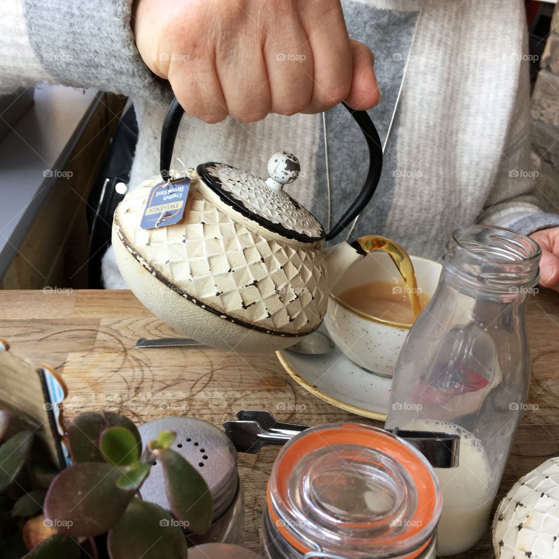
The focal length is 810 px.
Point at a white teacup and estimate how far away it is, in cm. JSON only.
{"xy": [368, 328], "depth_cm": 50.3}
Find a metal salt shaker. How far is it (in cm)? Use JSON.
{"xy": [209, 467], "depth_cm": 34.2}
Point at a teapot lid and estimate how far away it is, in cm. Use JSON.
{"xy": [265, 197], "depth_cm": 45.7}
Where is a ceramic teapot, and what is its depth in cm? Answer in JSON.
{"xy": [236, 250], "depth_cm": 43.5}
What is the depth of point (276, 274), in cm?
44.4
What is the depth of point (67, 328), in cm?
54.4
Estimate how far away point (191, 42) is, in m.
0.457
